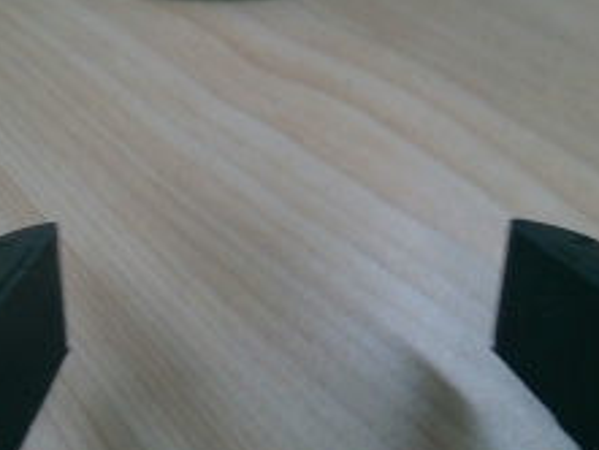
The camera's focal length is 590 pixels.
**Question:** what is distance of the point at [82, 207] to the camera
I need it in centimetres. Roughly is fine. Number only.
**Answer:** 13

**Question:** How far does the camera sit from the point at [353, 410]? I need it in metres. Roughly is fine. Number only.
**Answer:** 0.11

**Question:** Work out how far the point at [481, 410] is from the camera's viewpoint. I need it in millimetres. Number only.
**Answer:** 115

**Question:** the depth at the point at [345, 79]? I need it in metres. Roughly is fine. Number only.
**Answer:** 0.16

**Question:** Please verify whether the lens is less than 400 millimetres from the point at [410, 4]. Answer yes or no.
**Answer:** Yes

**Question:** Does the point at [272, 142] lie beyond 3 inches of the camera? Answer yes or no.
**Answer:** Yes

